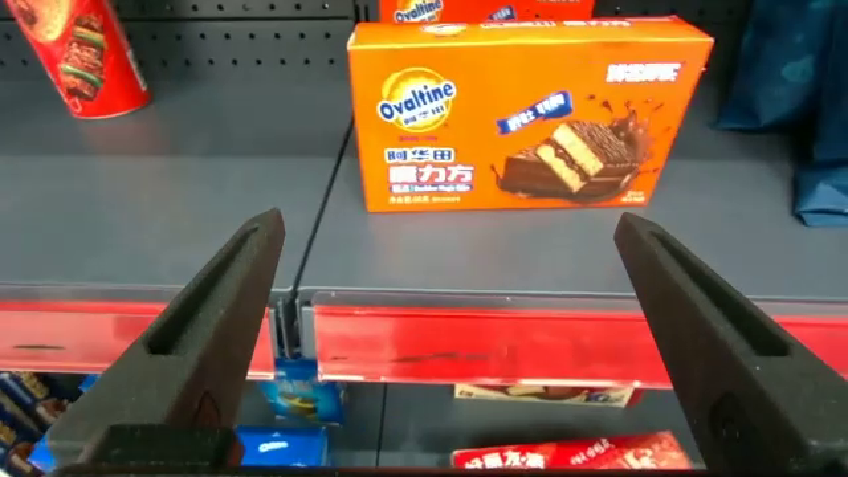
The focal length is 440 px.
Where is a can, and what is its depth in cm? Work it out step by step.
Location: (86, 53)
Edge pixels: (46, 67), (122, 29)
Size in the image = √((122 − 46)² + (67 − 29)²) = 85 px
Real size ≈ 6.5 cm
Depth = focal length × real size / size in the image = 440 × 6.5 / 85 = 33.6 cm
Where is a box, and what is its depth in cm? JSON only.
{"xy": [522, 113], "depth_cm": 23.1}
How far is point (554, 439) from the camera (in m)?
0.570
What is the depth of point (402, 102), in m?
0.227
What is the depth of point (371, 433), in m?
0.585
